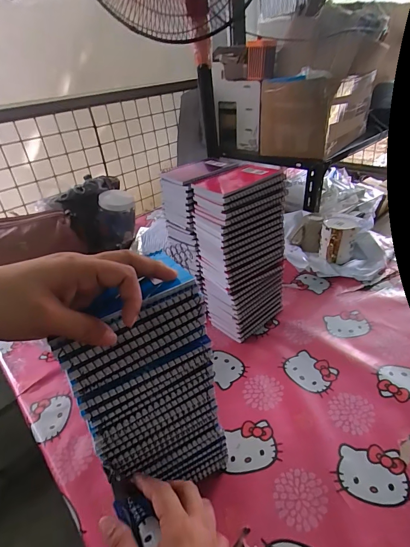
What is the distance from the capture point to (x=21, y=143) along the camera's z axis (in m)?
0.883

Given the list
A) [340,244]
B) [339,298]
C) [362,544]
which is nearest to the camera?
[362,544]

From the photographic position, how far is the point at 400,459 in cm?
42.0

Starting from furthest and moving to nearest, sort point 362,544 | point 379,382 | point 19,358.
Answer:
point 19,358
point 379,382
point 362,544

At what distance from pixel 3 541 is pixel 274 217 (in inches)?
47.89

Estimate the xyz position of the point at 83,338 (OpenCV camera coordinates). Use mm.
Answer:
(-92, 49, 249)

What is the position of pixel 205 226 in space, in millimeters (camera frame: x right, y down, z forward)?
(0, -79, 545)

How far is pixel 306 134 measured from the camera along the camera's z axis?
0.959 m

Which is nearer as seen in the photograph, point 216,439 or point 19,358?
point 216,439

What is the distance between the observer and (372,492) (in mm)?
395

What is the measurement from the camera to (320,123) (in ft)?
3.024

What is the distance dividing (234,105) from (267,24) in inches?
17.57

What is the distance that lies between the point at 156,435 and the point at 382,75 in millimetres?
1475

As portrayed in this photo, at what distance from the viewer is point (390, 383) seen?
1.674 ft

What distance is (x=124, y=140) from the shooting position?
1089 mm

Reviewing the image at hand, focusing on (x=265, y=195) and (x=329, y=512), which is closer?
(x=329, y=512)

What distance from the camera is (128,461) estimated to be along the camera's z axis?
341 mm

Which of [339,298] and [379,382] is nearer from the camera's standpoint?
[379,382]

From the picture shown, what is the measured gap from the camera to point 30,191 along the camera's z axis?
93.6 centimetres

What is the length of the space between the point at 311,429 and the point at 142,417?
26.8cm

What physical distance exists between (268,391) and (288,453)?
100mm

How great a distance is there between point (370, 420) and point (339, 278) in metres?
0.349

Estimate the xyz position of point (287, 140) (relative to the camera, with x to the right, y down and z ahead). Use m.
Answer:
(0.251, -0.406, 1.002)
